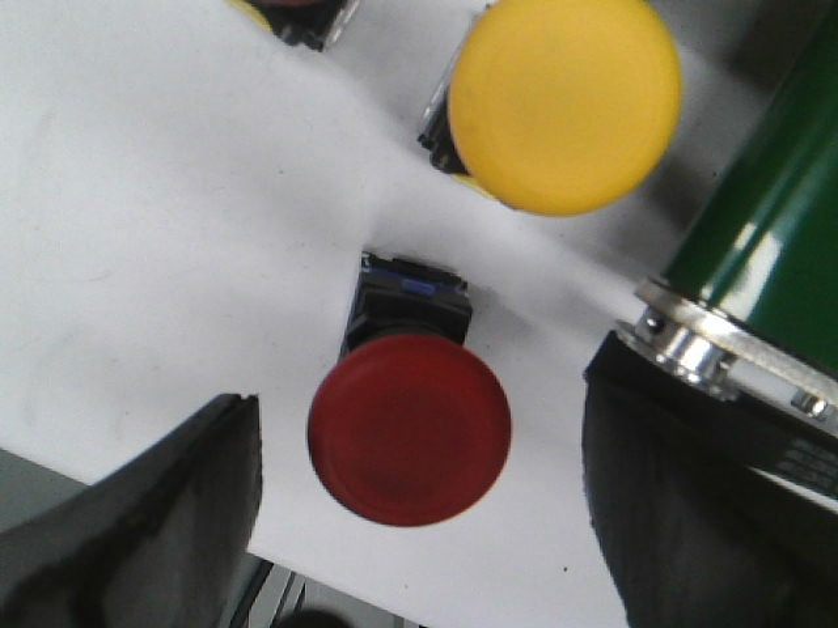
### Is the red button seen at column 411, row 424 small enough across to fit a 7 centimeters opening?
yep

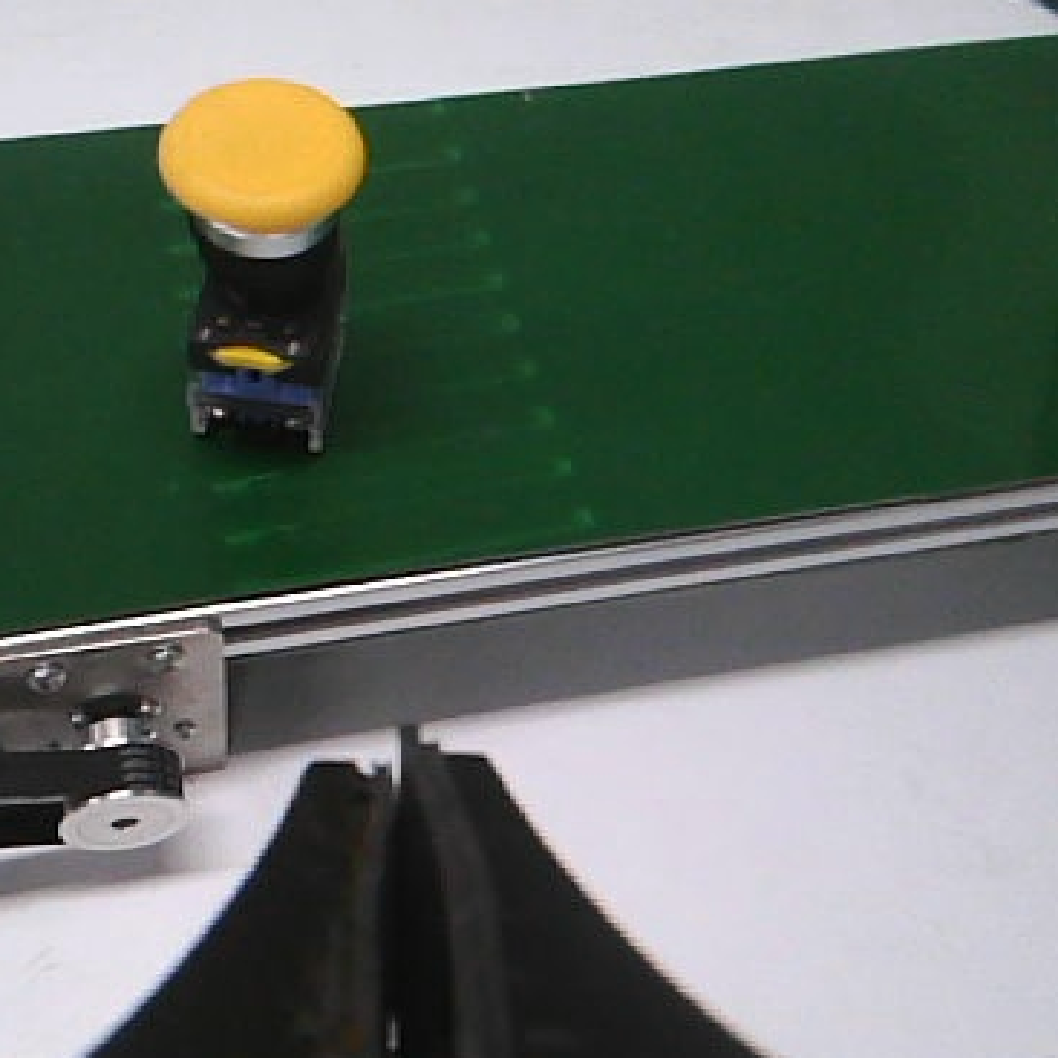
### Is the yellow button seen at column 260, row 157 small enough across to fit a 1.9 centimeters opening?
nope

